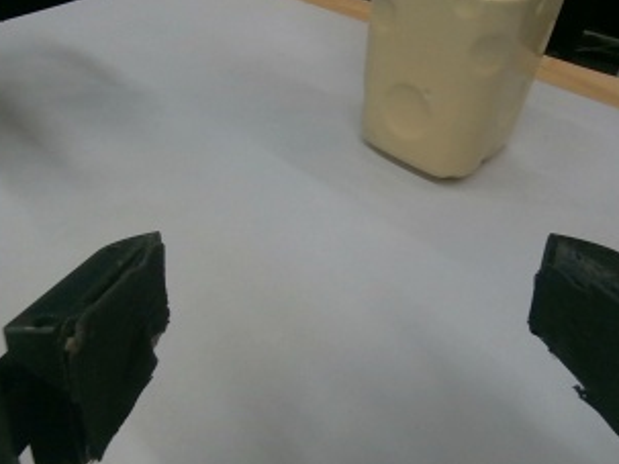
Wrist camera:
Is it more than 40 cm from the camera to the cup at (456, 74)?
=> Nope
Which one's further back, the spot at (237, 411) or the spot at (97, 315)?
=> The spot at (237, 411)
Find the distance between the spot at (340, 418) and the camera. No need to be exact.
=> 18 cm
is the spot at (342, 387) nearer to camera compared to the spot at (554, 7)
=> Yep
